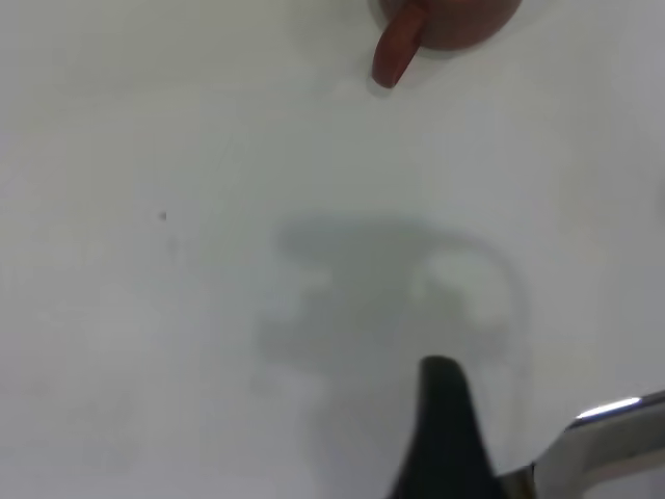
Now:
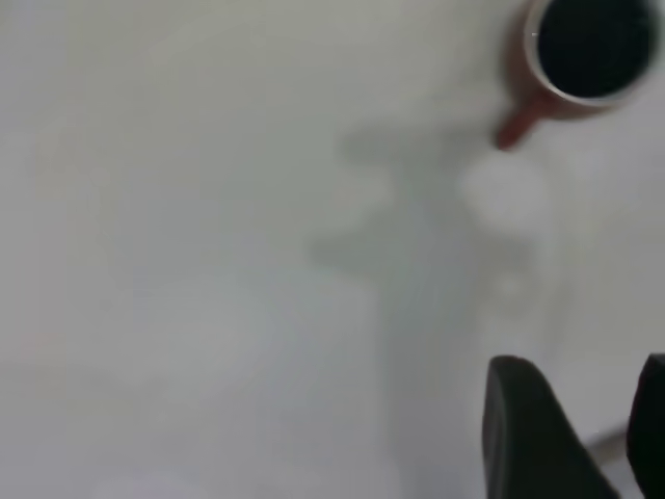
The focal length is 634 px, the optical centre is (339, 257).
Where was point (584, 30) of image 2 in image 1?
out of view
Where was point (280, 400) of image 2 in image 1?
[298, 263]
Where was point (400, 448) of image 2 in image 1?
[430, 351]
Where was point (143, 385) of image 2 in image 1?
[135, 209]
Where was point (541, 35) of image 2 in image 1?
out of view
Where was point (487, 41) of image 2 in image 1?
out of view
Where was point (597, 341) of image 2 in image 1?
out of view
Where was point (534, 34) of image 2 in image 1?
out of view
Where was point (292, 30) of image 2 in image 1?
out of view
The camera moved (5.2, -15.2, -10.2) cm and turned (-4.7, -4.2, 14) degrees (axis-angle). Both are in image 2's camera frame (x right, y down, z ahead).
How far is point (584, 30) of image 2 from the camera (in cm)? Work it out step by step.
Same point in image 1: out of view, so can't triangulate
Depth by eye ≈ 40.6 cm
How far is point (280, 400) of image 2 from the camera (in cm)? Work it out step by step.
Same point in image 1: (298, 263)
Lens distortion: small
Corrected for the turn = (298, 263) rotated by (4.7, 4.2, -14) degrees = (340, 216)
Disparity in y = 216 - 400 = -184 px
Pixels from centre = 216 - 257 = -41 px
Depth = (focal length · move down - pixels from centre · move ahead) / disparity = (634 · (-15.2) - (-41) · (-10.2)) / (-184) = (-9636.8 - 418.2) / (-184) = -10055 / (-184) = 54.6 cm
